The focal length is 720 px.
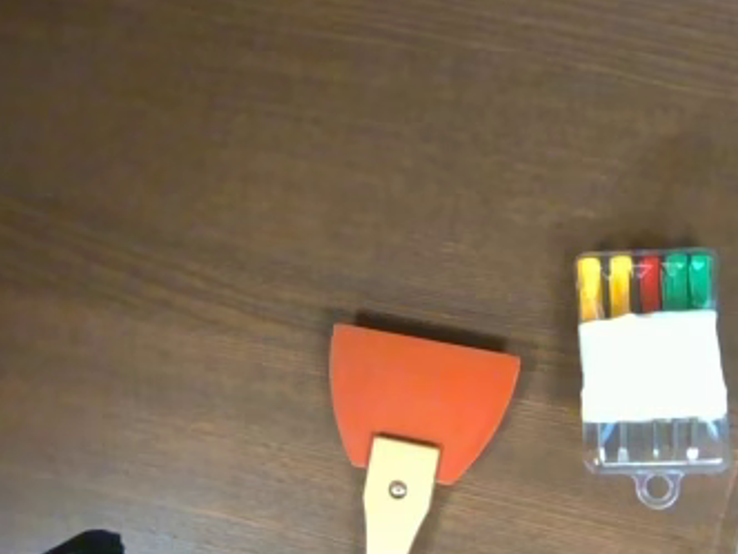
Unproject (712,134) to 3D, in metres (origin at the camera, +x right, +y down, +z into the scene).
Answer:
(0.181, -0.076, 0.363)

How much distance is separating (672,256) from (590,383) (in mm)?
76

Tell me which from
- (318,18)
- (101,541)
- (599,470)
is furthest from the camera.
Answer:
(318,18)

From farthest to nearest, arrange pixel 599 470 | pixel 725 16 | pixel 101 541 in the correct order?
pixel 725 16, pixel 599 470, pixel 101 541

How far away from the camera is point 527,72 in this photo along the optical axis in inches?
15.29

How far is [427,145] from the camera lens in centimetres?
39.6

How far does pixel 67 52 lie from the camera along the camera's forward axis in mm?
449

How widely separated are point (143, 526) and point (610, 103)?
13.37 inches

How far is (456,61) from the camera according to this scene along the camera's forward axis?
1.305 feet

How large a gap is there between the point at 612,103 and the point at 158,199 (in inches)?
10.03

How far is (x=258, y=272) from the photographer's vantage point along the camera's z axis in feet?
1.338

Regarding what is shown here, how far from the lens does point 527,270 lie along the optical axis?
37.6 cm

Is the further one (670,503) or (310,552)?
(310,552)

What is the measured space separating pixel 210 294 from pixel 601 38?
254 millimetres

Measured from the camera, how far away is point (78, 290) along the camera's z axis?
43.0 centimetres

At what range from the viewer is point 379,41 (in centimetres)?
40.9

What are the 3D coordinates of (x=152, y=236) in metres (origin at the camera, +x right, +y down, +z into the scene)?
(-0.118, -0.022, 0.424)

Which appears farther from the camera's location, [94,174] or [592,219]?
[94,174]

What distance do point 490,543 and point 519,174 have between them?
0.195 metres

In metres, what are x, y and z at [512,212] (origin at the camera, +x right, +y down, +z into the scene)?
(0.077, -0.034, 0.381)

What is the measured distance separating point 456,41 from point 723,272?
0.190 metres

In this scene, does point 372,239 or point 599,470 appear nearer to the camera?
point 599,470

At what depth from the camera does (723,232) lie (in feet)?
1.167
